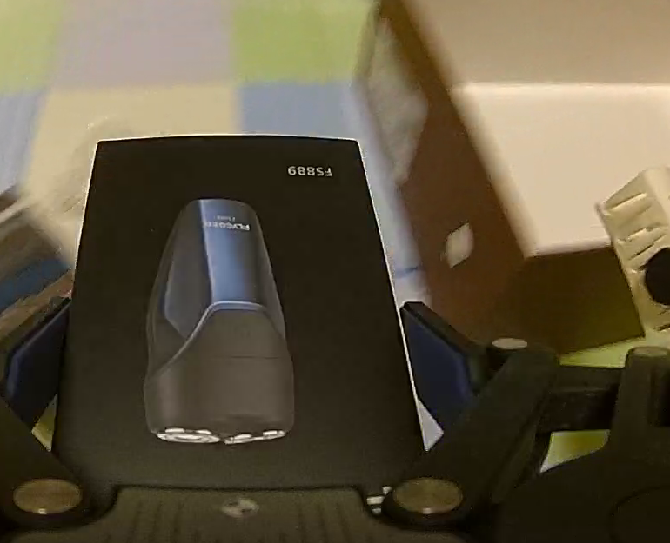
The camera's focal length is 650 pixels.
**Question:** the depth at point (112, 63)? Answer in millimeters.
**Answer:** around 463mm

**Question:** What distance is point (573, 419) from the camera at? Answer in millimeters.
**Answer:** around 96mm

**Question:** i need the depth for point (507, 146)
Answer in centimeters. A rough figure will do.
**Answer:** around 48cm

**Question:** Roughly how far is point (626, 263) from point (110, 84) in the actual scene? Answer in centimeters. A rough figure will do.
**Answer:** around 38cm

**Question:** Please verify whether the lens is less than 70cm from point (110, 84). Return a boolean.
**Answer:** true

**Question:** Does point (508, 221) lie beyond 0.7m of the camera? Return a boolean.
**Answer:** false

